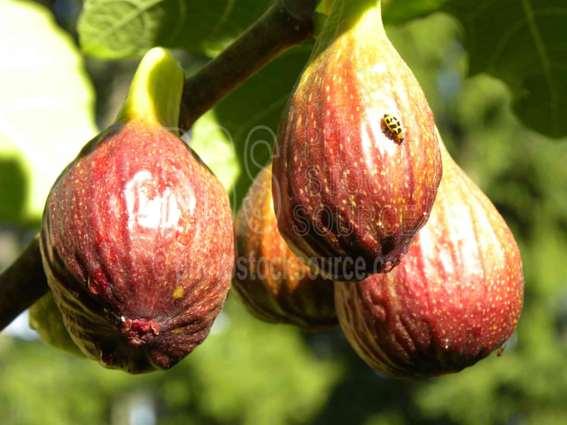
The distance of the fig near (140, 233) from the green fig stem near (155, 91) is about 4.7 centimeters.
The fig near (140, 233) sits 19.7 centimeters from the camera.
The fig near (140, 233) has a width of 4.0 centimeters.
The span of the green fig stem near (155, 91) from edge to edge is 1.2 centimeters.
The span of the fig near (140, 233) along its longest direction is 6.7 centimeters.
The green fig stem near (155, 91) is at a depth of 23.1 centimeters.
